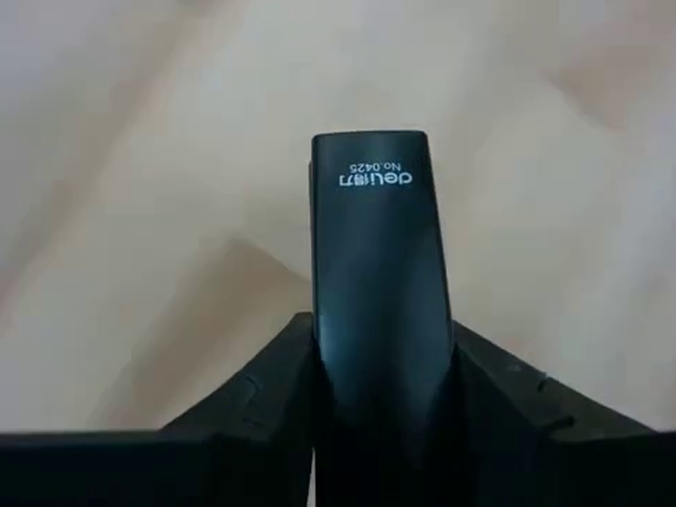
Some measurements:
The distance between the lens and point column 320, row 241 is 10 cm.
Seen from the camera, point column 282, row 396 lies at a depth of 7 cm.
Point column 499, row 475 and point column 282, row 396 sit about 4 cm from each other.
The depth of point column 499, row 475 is 7 cm.
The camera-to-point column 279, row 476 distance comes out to 6 cm.
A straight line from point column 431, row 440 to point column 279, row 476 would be 3 cm long.
